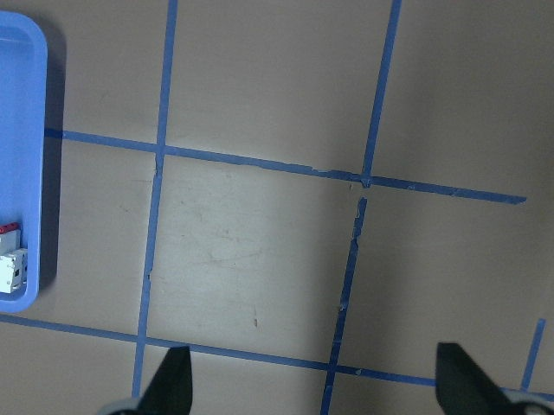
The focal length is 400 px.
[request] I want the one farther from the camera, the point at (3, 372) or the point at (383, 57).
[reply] The point at (3, 372)
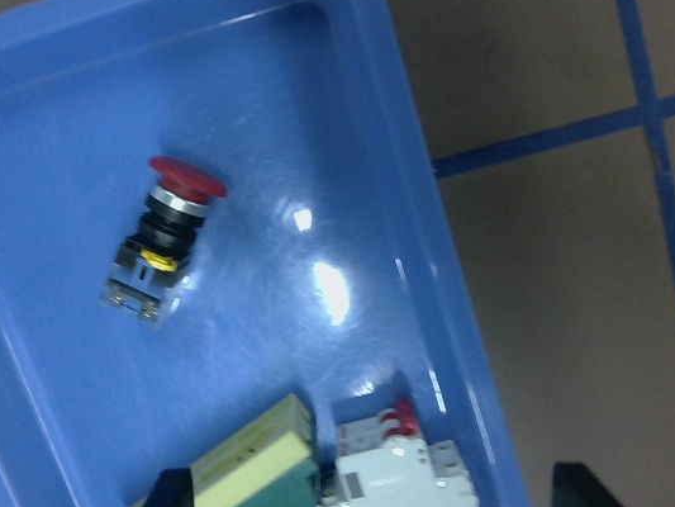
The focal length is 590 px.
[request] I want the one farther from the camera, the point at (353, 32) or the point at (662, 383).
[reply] The point at (662, 383)
